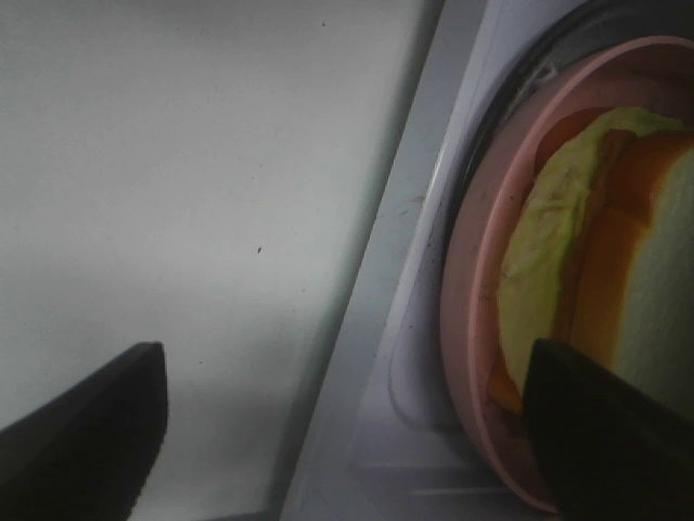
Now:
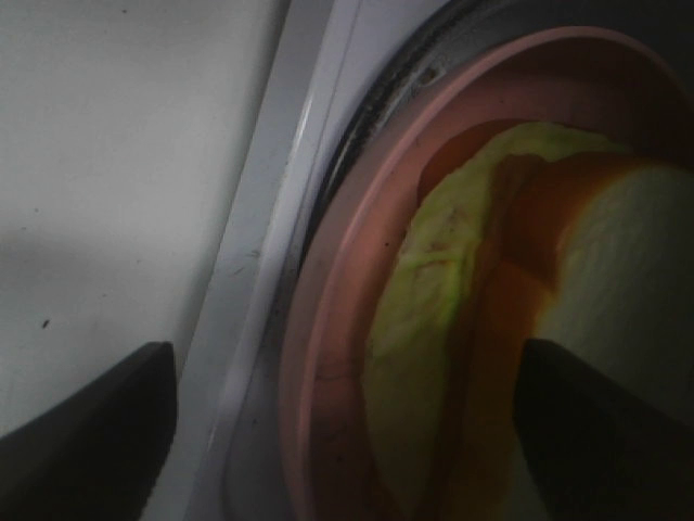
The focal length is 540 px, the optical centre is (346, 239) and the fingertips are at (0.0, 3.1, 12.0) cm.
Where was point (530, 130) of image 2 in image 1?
[625, 112]
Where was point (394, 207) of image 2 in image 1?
[516, 170]
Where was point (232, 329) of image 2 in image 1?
[400, 253]
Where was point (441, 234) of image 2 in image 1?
[560, 187]
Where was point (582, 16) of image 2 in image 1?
[664, 27]
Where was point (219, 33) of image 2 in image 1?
[383, 35]
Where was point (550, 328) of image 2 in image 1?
[645, 254]
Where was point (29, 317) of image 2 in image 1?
[250, 243]
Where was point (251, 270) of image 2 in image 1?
[415, 211]
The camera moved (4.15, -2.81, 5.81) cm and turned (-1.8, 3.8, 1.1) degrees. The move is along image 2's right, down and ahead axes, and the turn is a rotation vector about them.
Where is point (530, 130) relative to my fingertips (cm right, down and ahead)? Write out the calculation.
Match in image 1: (625, 112)
Lens distortion: small
Without the rotation = (625, 112) rotated by (1.8, -3.8, -1.1) degrees = (580, 93)
Shift in x = 580 − 530 = 50 px
Pixels from centre = 580 − 346 = 234 px
Depth = (focal length × move right − pixels from centre × move ahead) ÷ shift = (540 × 4.15 − 234 × 5.81) ÷ 50 = (2241 − 1359.54) ÷ 50 = 881.46 ÷ 50 = 17.6 cm
Right of the camera = (x − centre x) × depth ÷ focal length = (530 − 346) × 17.6 ÷ 540 = 6.0 cm
Down from the camera = (y − centre y) × depth ÷ focal length = (130 − 239) × 17.6 ÷ 540 = -3.6 cm
Offset = (right, down, depth) − fingertips = (6.0, -3.6, 17.6) − (0.0, 3.1, 12.0) = (6.0, -6.7, 5.6) cm
Between the fingers? no
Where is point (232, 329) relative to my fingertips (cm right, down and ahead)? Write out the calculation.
Match in image 1: (400, 253)
Lens distortion: small
Without the rotation = (400, 253) rotated by (1.8, -3.8, -1.1) degrees = (364, 235)
Shift in x = 364 − 232 = 132 px
Pixels from centre = 364 − 346 = 18 px
Depth = (focal length × move right − pixels from centre × move ahead) ÷ shift = (540 × 4.15 − 18 × 5.81) ÷ 132 = (2241 − 104.58) ÷ 132 = 2136.42 ÷ 132 = 16.2 cm
Right of the camera = (x − centre x) × depth ÷ focal length = (232 − 346) × 16.2 ÷ 540 = -3.4 cm
Down from the camera = (y − centre y) × depth ÷ focal length = (329 − 239) × 16.2 ÷ 540 = 2.7 cm
Offset = (right, down, depth) − fingertips = (-3.4, 2.7, 16.2) − (0.0, 3.1, 12.0) = (-3.4, -0.4, 4.2) cm
Between the fingers? no
